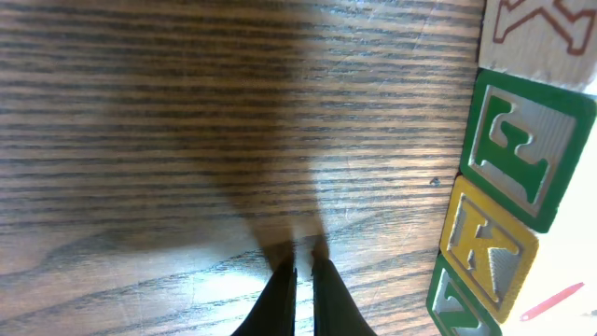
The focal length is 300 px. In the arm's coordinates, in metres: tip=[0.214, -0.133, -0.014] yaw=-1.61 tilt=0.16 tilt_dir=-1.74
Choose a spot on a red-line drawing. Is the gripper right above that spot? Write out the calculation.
Red-line drawing: pixel (573, 24)
Where the gripper would land: (296, 273)
Offset right in the image ≈ 0.042 m
Offset up in the image ≈ 0.073 m
Image right, in the arm's axes = (cos(yaw), sin(yaw)) = (cos(-1.61), sin(-1.61)) = (-0.039, -0.999)
Image up, in the arm's axes = (-sin(yaw), cos(yaw)) = (0.999, -0.039)
Move = offset right × image right + offset up × image up = 0.042 × (-0.039, -0.999) + 0.073 × (0.999, -0.039) = (0.071, -0.045) m
New position = tip + move = (0.214, -0.133) + (0.071, -0.045) = (0.285, -0.178) m
Distance to move = √(0.071² + (-0.045)²) = 0.084 m
Lined up (within 0.02 m)? 0.084 ≥ 0.02, so no
